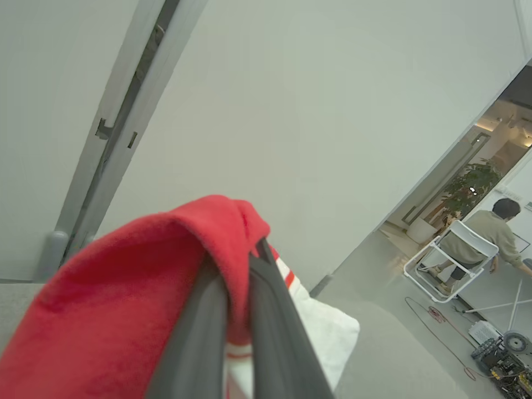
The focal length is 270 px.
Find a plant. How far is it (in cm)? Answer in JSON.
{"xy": [471, 184], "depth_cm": 358.4}
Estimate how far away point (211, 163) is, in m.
0.62
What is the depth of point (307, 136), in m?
0.68
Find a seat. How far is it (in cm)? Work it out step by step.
Location: (459, 229)
Opposite edges: (432, 240), (470, 281)
Apparent span = sqrt((470 - 432)**2 + (281 - 240)**2) = 56 px
Physical span ~ 50.3 cm
Distance from the camera = focal length * physical span / apparent span = 270 * 50.3 / 56 = 242.5 cm
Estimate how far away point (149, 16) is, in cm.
42.2
